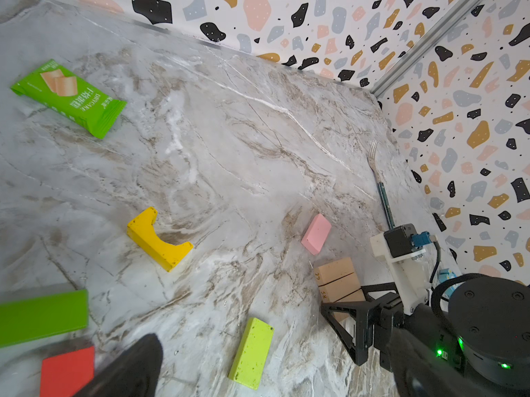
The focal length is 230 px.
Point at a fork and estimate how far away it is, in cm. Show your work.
Location: (375, 143)
Opposite edges: (371, 145), (386, 222)
Apparent size = √((386 − 371)² + (222 − 145)²) = 78 px
Real size ≈ 19.9 cm
Depth = focal length × real size / apparent size = 230 × 19.9 / 78 = 58.7 cm
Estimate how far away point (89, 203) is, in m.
0.234
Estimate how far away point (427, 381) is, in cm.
7.0
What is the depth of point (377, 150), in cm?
60.5
